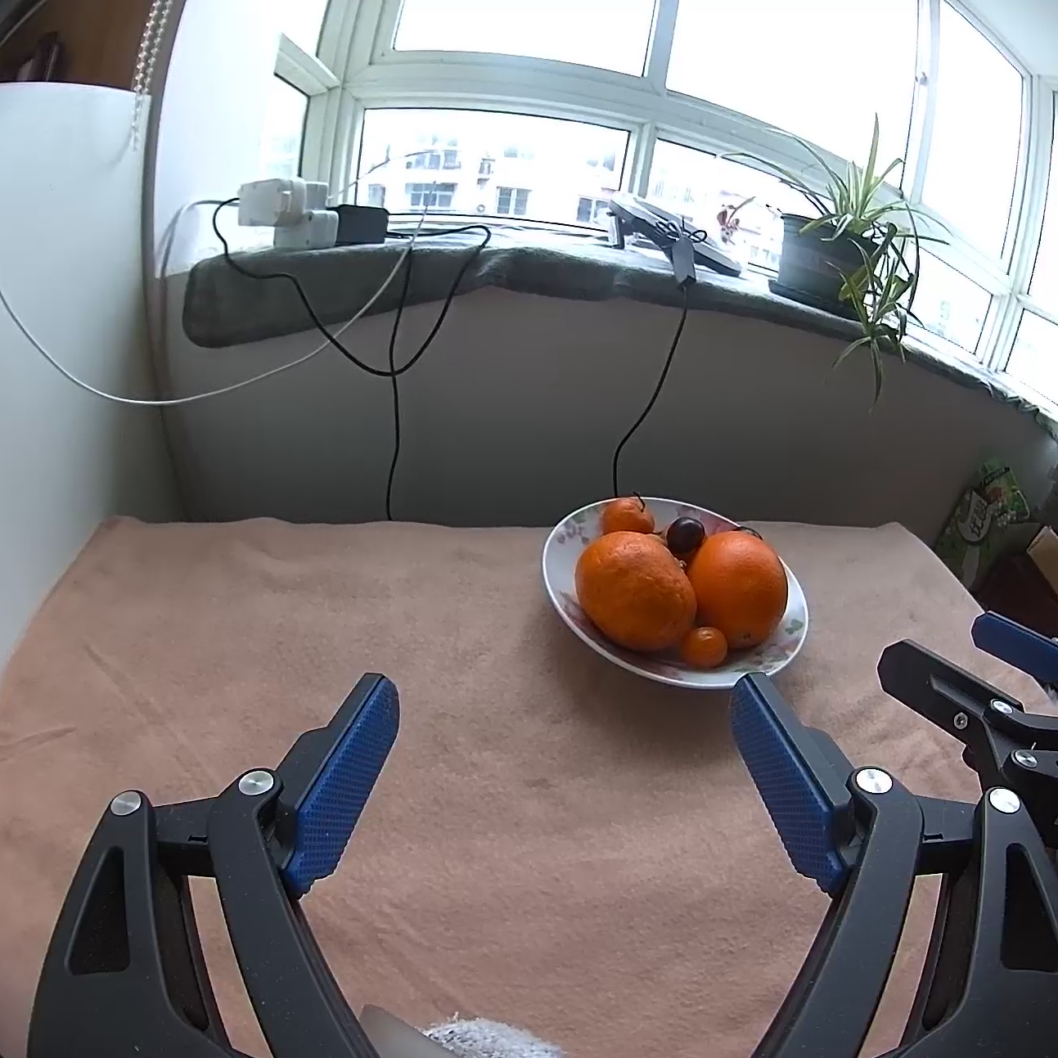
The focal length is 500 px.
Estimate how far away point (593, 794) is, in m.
0.223
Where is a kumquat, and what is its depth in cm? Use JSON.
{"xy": [703, 645], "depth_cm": 27.0}
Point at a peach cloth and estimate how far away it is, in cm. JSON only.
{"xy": [411, 637], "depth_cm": 28.5}
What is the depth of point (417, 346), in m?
0.420
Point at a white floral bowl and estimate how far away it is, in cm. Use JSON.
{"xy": [796, 635], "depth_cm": 28.9}
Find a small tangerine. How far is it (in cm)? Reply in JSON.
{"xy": [628, 516], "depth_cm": 33.6}
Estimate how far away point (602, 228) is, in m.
1.075
